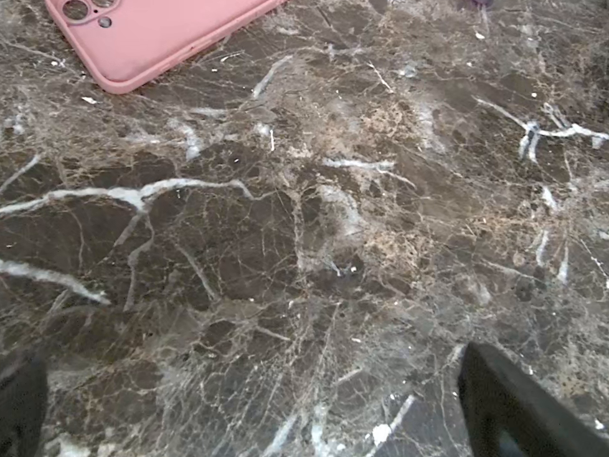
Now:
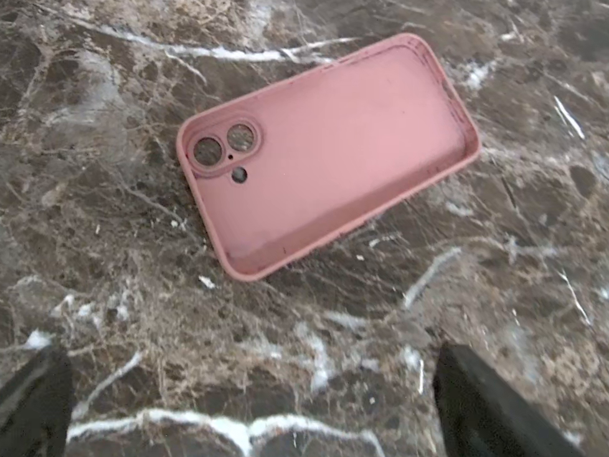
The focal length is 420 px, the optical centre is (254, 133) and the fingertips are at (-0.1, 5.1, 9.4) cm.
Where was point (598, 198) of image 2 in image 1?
[390, 13]
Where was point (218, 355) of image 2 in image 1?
[106, 147]
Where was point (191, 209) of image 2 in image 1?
[68, 52]
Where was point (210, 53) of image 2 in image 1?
out of view
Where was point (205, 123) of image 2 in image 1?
out of view
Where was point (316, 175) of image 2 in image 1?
[168, 16]
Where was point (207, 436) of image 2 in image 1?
[105, 202]
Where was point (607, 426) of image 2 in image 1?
[412, 152]
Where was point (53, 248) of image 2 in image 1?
out of view
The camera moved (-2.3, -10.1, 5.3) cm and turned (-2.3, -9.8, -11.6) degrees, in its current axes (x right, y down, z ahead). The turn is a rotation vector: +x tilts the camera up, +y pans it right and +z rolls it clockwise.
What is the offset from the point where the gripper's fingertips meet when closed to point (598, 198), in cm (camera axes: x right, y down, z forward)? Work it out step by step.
In image 1: (390, 13)
Lens distortion: small, but non-square pixels can throw off triangulation
Depth by eye ≈ 23.2 cm
Right of the camera ≈ 19.1 cm
Down from the camera ≈ 3.4 cm
From the fingertips = (right, down, depth) - fingertips = (19.1, 3.4, 23.2) - (-0.1, 5.1, 9.4) = (19.2, -1.7, 13.8) cm
Is that point where the fingertips would close? no
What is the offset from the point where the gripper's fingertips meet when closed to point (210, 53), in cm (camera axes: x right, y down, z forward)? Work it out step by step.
In image 1: out of view, so can't triangulate
Depth by eye ≈ 22.1 cm
Right of the camera ≈ -2.3 cm
Down from the camera ≈ -4.0 cm
From the fingertips = (right, down, depth) - fingertips = (-2.3, -4.0, 22.1) - (-0.1, 5.1, 9.4) = (-2.2, -9.1, 12.7) cm
Is that point where the fingertips would close? no
